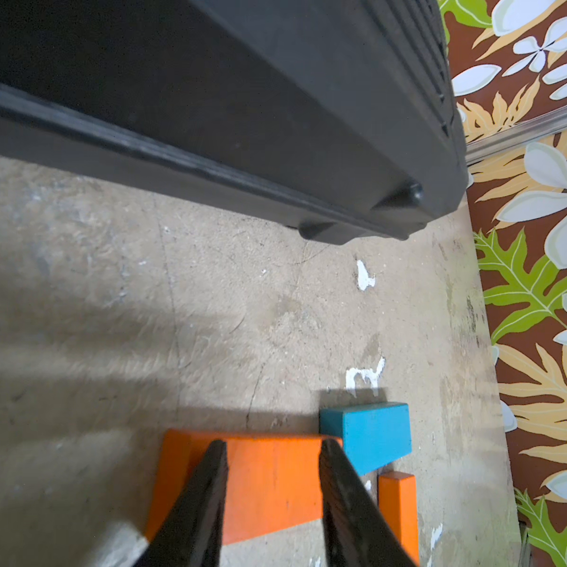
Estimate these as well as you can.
hmm, the blue block at column 373, row 428... left of my hand or right?
=> Aligning the TCP with the blue block at column 373, row 428 requires a shift to the right.
Determine if the end effector, advanced 8 cm along its pointing direction, would still be short of the blue block at column 373, row 428. Write 1 for yes and 0 for no.
=> 0
